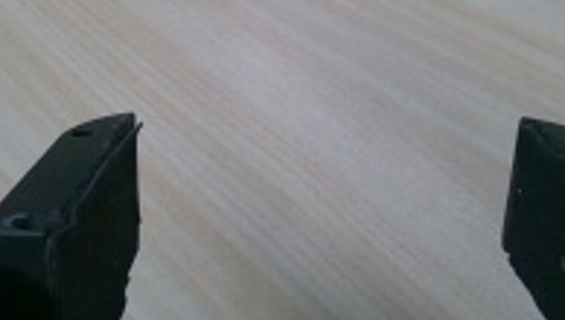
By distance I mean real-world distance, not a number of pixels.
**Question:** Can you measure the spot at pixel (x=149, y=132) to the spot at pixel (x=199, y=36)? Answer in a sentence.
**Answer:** They're about 1.3in apart.

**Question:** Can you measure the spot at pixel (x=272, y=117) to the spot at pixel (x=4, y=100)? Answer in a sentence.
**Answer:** They're about 3.1in apart.

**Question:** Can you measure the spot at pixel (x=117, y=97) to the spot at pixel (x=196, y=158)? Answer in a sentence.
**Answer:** They're about 1.3in apart.

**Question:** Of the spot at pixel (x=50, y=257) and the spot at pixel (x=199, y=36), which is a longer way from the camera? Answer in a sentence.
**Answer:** The spot at pixel (x=199, y=36) sits farther back.

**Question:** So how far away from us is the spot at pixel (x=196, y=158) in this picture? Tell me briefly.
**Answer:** Somewhere near 6.4in.

